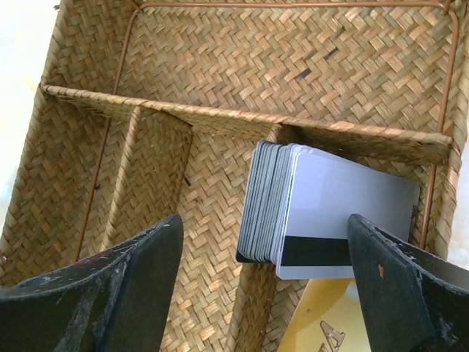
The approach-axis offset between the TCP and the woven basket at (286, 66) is 124 millimeters.
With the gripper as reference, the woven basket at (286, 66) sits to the right.
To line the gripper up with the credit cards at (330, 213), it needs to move 29 millimeters to the right.
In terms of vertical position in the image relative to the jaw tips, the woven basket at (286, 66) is further up.
